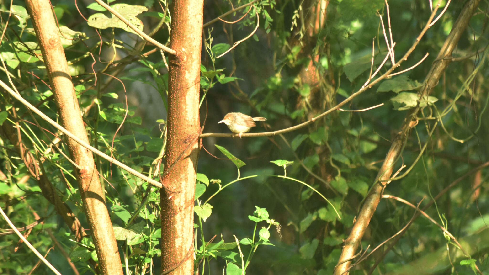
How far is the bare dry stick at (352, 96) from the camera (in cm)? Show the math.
Endpoints: (201, 137), (441, 1)
Physical span ≈ 45.5 cm
Span in the image = √((441 - 201)² + (137 - 1)²) = 276 px
Focal length ≈ 6880 px
Depth = focal length × physical span / span in the image = 6880 × 45.5 / 276 = 1134.2 cm
